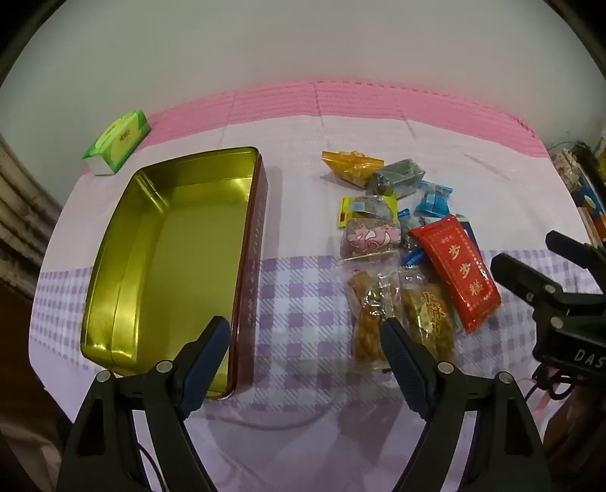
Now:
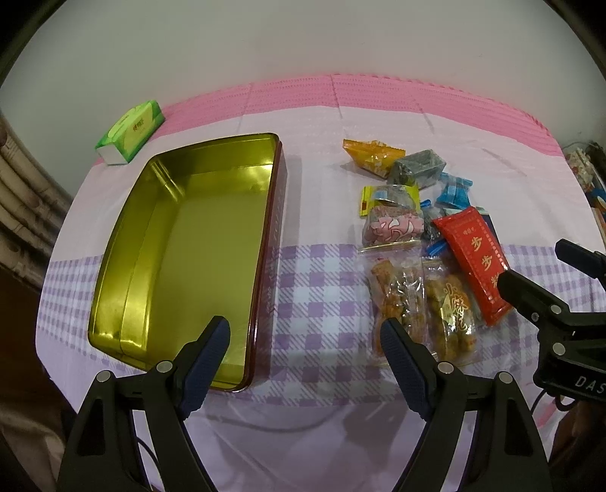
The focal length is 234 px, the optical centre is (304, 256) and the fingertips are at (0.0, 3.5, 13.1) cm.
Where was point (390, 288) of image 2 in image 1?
[367, 298]
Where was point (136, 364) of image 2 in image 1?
[127, 374]
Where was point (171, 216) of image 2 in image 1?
[157, 228]
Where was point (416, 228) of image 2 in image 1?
[392, 239]
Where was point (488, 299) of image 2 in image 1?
[466, 306]
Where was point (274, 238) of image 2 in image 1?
[254, 251]
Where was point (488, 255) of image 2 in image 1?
[466, 262]
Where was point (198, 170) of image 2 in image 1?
[182, 182]
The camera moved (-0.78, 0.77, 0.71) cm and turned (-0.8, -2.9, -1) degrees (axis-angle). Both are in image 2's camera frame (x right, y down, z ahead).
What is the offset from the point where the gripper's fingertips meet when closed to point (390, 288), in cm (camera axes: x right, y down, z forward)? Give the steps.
Match in image 1: (367, 298)
Lens distortion: too large to triangulate
Estimated depth ~ 18.0 cm
Right of the camera ~ 7.1 cm
Down from the camera ~ 2.6 cm
Offset = (right, down, depth) - fingertips = (7.1, 2.6, 18.0) - (0.0, 3.5, 13.1) = (7.1, -0.9, 4.9) cm
If I closed now, would that point be between the fingertips? no
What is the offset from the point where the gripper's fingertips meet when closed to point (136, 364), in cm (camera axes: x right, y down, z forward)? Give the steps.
Match in image 1: (127, 374)
Lens distortion: too large to triangulate
Estimated depth ~ 14.8 cm
Right of the camera ~ -14.6 cm
Down from the camera ~ 9.4 cm
Offset = (right, down, depth) - fingertips = (-14.6, 9.4, 14.8) - (0.0, 3.5, 13.1) = (-14.6, 5.9, 1.7) cm
If I closed now, would that point be between the fingertips? no
